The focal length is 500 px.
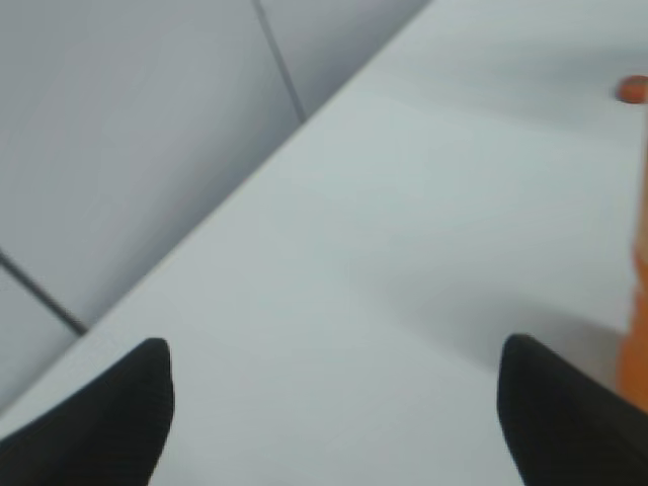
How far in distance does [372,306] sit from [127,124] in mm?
263

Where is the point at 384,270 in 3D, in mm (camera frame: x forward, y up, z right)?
(376, -34, 45)

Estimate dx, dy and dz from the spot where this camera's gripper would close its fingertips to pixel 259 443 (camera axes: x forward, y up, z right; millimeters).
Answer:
(185, -97, -42)

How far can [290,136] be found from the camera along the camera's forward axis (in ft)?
2.00

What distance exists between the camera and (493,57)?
556 mm

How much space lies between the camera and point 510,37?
57.8cm

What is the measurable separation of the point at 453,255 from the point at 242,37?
1.045ft

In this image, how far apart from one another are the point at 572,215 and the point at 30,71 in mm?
405

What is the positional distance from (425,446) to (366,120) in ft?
1.16

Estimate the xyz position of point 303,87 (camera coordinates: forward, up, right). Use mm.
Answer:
(611, 170, -25)

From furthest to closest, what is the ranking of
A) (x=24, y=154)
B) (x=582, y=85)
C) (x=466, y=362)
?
1. (x=582, y=85)
2. (x=24, y=154)
3. (x=466, y=362)

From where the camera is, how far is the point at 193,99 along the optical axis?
1.590 ft

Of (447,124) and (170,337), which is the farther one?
(447,124)

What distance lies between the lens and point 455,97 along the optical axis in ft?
1.71

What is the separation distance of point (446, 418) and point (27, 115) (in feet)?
1.16

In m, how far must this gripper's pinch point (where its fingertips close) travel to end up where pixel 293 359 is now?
0.23

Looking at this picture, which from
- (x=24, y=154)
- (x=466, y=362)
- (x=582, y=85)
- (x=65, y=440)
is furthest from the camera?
(x=582, y=85)

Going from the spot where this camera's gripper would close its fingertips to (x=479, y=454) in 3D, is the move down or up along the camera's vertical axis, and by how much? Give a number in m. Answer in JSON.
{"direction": "down", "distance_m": 0.084}

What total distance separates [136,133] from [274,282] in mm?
185

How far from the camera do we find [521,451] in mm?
107

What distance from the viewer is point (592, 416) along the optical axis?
0.271 ft

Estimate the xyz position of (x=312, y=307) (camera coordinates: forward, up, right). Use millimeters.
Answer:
(370, -60, -9)

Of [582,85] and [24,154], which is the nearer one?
[24,154]

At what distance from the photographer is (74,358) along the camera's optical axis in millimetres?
405

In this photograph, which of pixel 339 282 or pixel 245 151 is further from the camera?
pixel 245 151

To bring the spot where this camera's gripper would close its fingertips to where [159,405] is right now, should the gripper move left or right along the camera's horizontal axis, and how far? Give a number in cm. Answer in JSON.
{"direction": "left", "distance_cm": 3.9}

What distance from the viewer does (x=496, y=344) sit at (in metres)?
0.31
